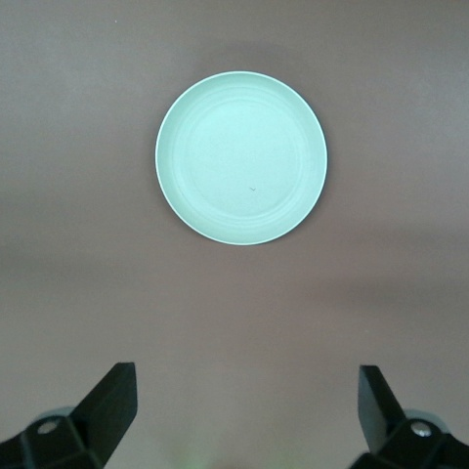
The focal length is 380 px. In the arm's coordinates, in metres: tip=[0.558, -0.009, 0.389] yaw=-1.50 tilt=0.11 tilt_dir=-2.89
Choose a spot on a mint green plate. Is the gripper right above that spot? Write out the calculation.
Mint green plate: at (241, 161)
Going straight down, the gripper lands at: (259, 218)
Gap right in the picture ≈ -0.023 m
Gap up in the picture ≈ 0.079 m
Picture right, in the arm's axes = (cos(yaw), sin(yaw)) = (cos(-1.50), sin(-1.50)) = (0.071, -0.997)
Picture up, in the arm's axes = (-sin(yaw), cos(yaw)) = (0.997, 0.071)
Move = gap right × picture right + gap up × picture up = -0.023 × (0.071, -0.997) + 0.079 × (0.997, 0.071) = (0.077, 0.029) m
Target = tip + move = (0.558, -0.009) + (0.077, 0.029) = (0.635, 0.020) m
Length of the move = √(0.077² + 0.029²) = 0.082 m
Lined up (within 0.02 m)? 0.082 ≥ 0.02, so no
